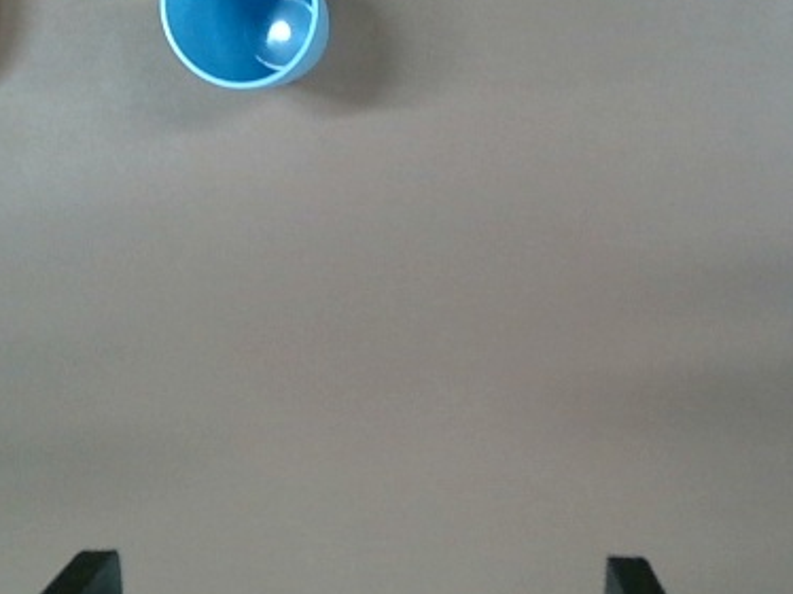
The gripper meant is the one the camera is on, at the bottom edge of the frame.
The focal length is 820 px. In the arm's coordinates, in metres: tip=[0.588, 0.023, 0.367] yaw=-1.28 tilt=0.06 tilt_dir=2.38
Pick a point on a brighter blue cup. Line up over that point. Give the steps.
Brighter blue cup: pixel (242, 3)
Spot straight below the gripper: (434, 285)
Error right in the image ≈ -0.108 m
Error up in the image ≈ 0.172 m
Image right, in the arm's axes = (cos(yaw), sin(yaw)) = (cos(-1.28), sin(-1.28)) = (0.287, -0.958)
Image up, in the arm's axes = (-sin(yaw), cos(yaw)) = (0.958, 0.287)
Move = error right × image right + error up × image up = -0.108 × (0.287, -0.958) + 0.172 × (0.958, 0.287) = (0.134, 0.153) m
New position = tip + move = (0.588, 0.023) + (0.134, 0.153) = (0.722, 0.176) m
Distance to move = √(0.134² + 0.153²) = 0.203 m
Lined up before the move (within 0.02 m)? 0.203 ≥ 0.02, so no
